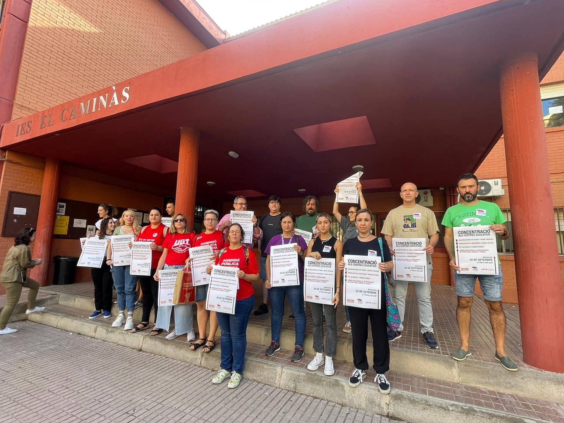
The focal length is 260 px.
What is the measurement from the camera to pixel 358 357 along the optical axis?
267cm

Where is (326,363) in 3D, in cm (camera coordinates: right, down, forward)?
(49, 170, 289)

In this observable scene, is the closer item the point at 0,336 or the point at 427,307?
the point at 427,307

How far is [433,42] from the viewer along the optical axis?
2.86m

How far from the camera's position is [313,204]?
12.4 feet

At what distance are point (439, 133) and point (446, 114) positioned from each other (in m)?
0.73

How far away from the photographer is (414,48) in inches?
116

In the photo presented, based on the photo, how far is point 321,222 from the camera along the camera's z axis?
3.08 meters

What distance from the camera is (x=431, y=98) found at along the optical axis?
389 cm

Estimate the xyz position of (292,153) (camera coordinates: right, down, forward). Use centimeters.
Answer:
(25, -138, 628)

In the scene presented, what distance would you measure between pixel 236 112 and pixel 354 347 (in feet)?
12.7

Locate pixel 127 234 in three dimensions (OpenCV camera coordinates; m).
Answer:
(-2.62, 0.40, 4.53)

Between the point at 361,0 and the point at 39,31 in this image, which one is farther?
the point at 39,31

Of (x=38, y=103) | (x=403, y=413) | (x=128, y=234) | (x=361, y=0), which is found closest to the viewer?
(x=403, y=413)

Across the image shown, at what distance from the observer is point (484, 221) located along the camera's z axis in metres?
2.75

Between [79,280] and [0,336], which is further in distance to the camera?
[79,280]

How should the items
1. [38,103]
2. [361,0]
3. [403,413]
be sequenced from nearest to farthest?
[403,413] → [361,0] → [38,103]

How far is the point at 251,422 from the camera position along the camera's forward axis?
95.3 inches

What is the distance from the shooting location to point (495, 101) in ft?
12.7

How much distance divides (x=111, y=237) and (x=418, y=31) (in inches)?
200

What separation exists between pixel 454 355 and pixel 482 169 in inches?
296

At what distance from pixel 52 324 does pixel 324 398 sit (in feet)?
17.8

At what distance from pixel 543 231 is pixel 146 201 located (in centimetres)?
1083
